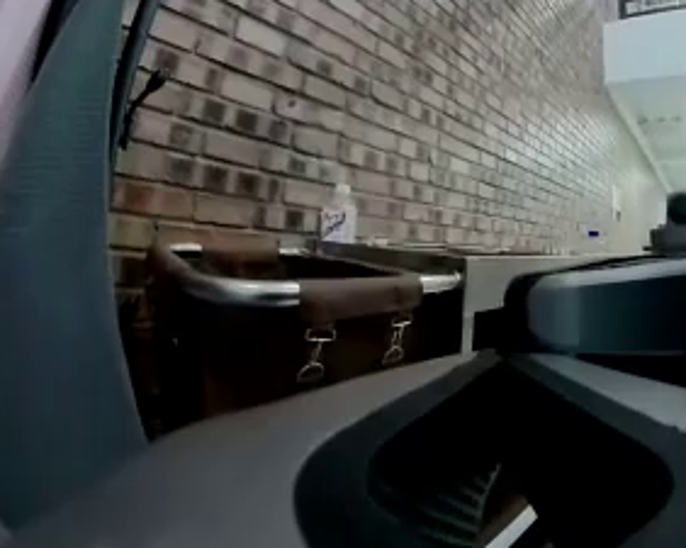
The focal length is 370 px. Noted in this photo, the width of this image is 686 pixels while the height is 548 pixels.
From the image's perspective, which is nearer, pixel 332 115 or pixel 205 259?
pixel 205 259

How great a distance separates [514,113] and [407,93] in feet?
2.221

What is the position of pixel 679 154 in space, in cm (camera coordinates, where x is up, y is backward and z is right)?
(140.2, -324.8, 431.4)

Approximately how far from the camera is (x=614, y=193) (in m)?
2.589

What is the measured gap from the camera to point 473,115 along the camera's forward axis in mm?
1179

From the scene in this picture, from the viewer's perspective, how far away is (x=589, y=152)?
2074mm

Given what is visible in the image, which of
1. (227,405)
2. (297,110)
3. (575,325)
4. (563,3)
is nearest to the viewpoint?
(575,325)

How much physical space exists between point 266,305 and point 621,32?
341.8 cm

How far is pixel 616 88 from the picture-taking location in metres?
2.218

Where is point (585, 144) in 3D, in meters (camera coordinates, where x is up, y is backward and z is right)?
(0.831, -1.976, 1.577)

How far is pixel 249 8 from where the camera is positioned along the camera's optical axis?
683 millimetres

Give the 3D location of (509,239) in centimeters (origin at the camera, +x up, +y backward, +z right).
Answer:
(12.4, -143.9, 68.3)

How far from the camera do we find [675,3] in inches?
67.22

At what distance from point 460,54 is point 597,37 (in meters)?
2.131

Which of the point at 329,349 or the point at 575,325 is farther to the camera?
the point at 329,349

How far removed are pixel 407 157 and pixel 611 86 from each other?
260.9 centimetres

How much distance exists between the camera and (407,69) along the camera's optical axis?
957mm

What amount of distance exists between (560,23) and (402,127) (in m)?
1.612

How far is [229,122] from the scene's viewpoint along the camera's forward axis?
72.6 cm

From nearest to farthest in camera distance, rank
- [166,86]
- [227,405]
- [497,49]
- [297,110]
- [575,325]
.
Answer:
[575,325], [227,405], [166,86], [297,110], [497,49]

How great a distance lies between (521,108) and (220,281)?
1533 mm

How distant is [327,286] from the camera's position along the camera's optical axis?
37.8 centimetres

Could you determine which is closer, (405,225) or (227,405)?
(227,405)
